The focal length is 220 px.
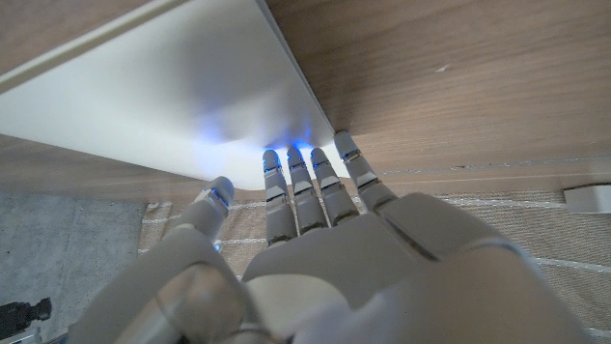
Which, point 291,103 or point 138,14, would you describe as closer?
point 138,14

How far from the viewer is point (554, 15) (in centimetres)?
8.0

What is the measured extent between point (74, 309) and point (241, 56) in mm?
1060

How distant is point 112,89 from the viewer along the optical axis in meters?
0.108

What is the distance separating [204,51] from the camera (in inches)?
3.44

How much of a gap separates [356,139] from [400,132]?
0.035 metres

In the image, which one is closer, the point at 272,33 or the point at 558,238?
the point at 272,33

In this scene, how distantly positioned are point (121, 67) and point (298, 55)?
78 millimetres

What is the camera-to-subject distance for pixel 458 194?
51.1 centimetres

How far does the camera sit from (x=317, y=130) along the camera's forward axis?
0.162m

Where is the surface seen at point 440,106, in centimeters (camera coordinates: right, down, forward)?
(8.6, -3.8, 14.0)

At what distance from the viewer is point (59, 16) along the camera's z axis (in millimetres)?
79

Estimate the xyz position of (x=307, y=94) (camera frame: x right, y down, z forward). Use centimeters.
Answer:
(0.1, -3.9, 11.8)

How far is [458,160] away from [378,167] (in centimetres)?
8.8

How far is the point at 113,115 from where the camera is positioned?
0.131 m

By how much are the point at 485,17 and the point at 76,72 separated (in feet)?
0.556

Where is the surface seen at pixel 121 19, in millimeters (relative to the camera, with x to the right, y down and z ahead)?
(-68, -51, 79)

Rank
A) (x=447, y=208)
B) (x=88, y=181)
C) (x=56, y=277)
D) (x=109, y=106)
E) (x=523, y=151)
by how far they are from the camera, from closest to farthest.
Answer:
(x=447, y=208) < (x=109, y=106) < (x=523, y=151) < (x=88, y=181) < (x=56, y=277)

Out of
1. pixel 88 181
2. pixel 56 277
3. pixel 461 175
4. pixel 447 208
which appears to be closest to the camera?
pixel 447 208

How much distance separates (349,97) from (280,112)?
1.68 inches

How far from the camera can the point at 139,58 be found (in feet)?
0.294

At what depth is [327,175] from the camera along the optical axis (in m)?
0.137
